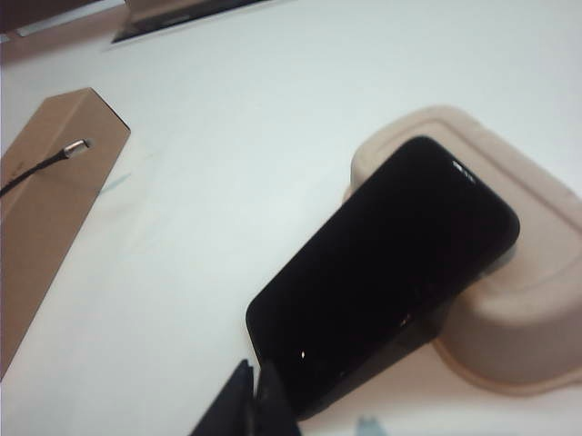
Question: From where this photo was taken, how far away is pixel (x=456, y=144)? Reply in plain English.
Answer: Pixel (x=456, y=144) has a depth from the camera of 24.6 cm.

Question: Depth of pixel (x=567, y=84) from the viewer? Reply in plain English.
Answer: From the lens, pixel (x=567, y=84) is about 31.0 cm away.

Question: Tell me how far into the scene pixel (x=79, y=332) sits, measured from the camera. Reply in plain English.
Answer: The depth of pixel (x=79, y=332) is 32.8 cm.

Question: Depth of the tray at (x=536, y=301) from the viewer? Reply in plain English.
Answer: The camera is separated from the tray at (x=536, y=301) by 18.0 cm.

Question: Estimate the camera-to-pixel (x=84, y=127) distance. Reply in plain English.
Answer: The camera sees pixel (x=84, y=127) at a depth of 42.5 cm.

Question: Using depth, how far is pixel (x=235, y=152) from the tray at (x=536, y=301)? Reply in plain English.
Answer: Taking depth into account, pixel (x=235, y=152) and the tray at (x=536, y=301) are 28.7 cm apart.

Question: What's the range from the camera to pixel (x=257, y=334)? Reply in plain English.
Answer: In this image, the depth of pixel (x=257, y=334) is roughly 25.5 cm.

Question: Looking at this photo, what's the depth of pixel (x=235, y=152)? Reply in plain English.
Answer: Pixel (x=235, y=152) has a depth from the camera of 39.6 cm.

